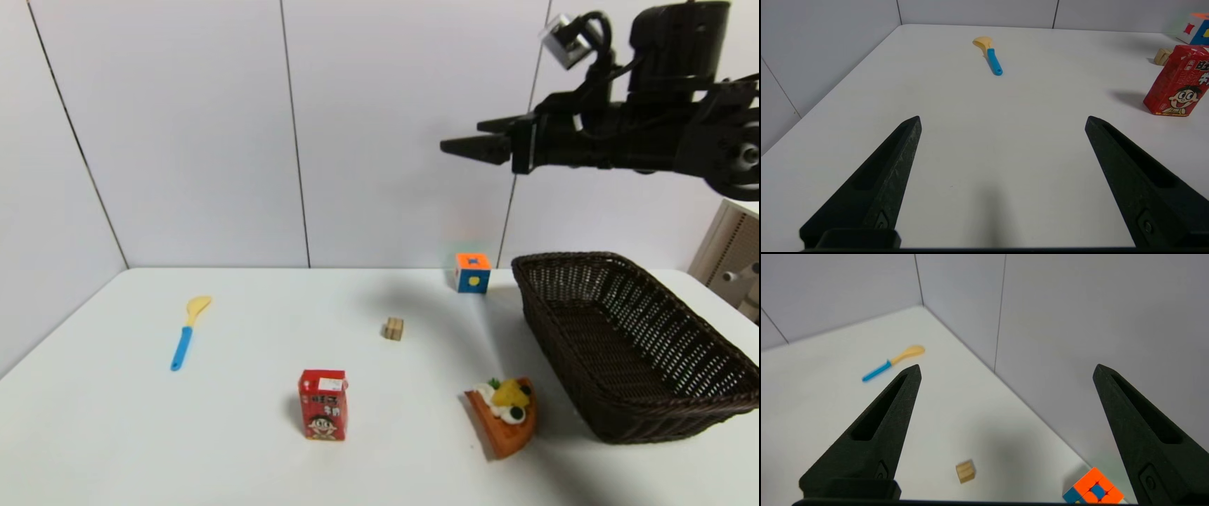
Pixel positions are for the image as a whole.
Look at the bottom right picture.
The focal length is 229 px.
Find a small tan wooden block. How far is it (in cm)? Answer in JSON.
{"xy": [965, 471], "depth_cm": 41.4}
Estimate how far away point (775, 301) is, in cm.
54.8
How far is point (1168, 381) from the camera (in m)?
0.261
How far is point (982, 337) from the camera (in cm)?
56.1
